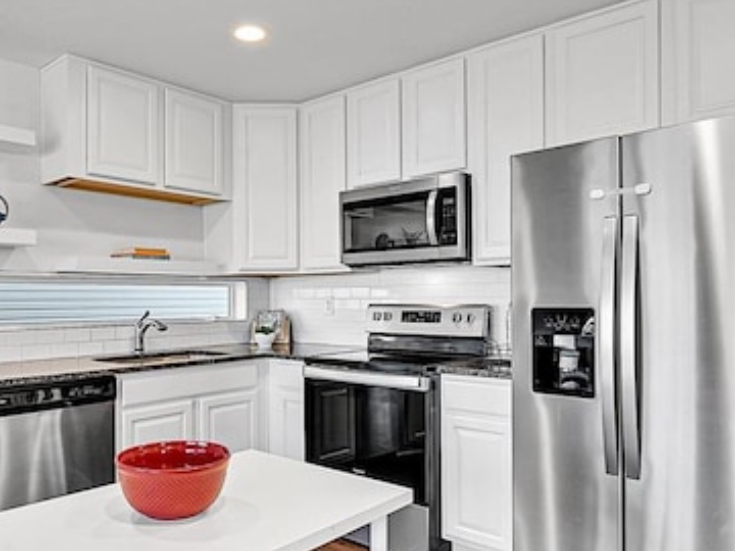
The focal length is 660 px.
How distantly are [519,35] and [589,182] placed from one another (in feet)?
3.59

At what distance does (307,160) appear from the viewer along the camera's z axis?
4.00 metres

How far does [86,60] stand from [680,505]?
314 cm

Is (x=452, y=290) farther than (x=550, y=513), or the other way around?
(x=452, y=290)

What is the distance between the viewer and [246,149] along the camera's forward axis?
13.1 feet

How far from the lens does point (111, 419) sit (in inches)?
113

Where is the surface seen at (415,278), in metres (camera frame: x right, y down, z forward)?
(0.26, 0.02, 3.83)

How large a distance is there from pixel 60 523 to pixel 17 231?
204cm

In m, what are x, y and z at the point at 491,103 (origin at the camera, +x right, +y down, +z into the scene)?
(0.57, -0.82, 3.24)

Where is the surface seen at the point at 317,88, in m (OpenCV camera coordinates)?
(-0.30, -1.08, 3.82)

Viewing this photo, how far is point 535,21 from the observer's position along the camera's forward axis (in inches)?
119

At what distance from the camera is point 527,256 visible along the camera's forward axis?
8.31 ft

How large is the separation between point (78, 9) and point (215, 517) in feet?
7.47

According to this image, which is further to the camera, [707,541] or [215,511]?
[707,541]

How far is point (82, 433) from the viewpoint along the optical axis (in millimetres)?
2755

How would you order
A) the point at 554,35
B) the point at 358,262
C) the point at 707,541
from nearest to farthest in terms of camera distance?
the point at 707,541, the point at 554,35, the point at 358,262

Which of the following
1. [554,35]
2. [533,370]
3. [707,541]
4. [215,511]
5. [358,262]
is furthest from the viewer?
[358,262]

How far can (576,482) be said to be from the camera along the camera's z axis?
2.38 metres

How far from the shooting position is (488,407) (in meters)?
2.82

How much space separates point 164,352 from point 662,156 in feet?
9.06

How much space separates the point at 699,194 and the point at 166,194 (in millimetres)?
2631

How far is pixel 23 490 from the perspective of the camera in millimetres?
2534

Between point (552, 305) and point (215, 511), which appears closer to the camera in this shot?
point (215, 511)
